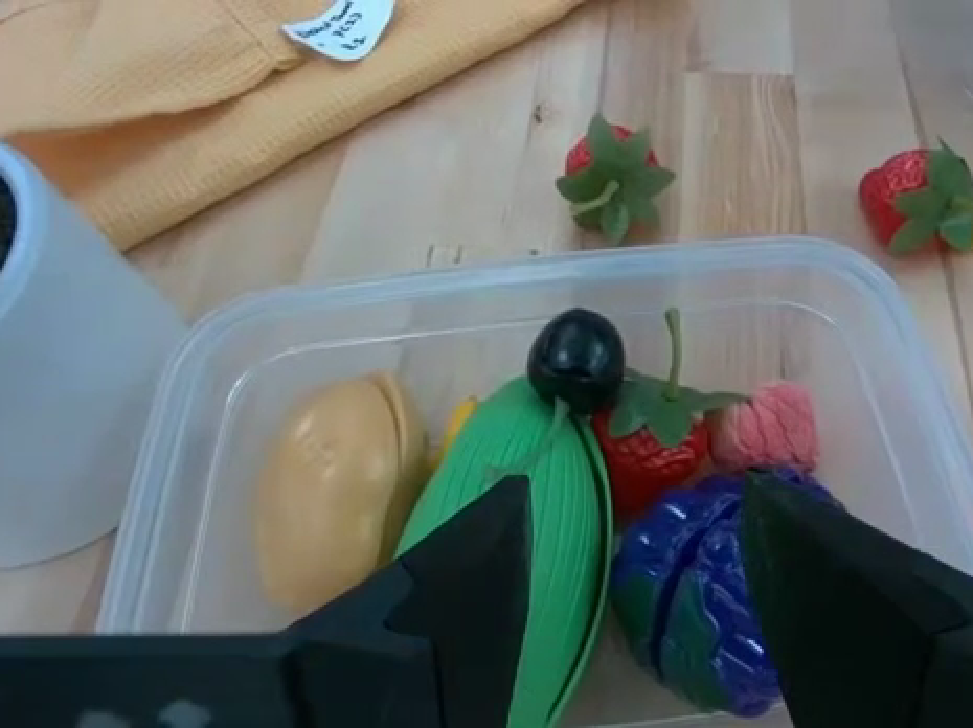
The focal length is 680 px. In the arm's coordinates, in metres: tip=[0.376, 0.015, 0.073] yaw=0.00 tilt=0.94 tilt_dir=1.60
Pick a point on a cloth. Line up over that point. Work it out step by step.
Cloth: pixel (141, 95)
Where the gripper would land: (624, 576)
Offset right in the image ~ -0.180 m
Offset up in the image ~ 0.194 m
Image right, in the arm's axes = (cos(yaw), sin(yaw)) = (cos(0.00), sin(0.00)) = (1.000, 0.000)
Image up, in the arm's axes = (-sin(yaw), cos(yaw)) = (0.000, 1.000)
Move = offset right * image right + offset up * image up = -0.180 * (1.000, 0.000) + 0.194 * (0.000, 1.000) = (-0.180, 0.194) m
Goal = tip + move = (0.376, 0.015) + (-0.180, 0.194) = (0.196, 0.209) m
Distance to move = sqrt((-0.180)**2 + 0.194**2) = 0.265 m
Lined up already (within 0.02 m)? 0.265 >= 0.02, so no
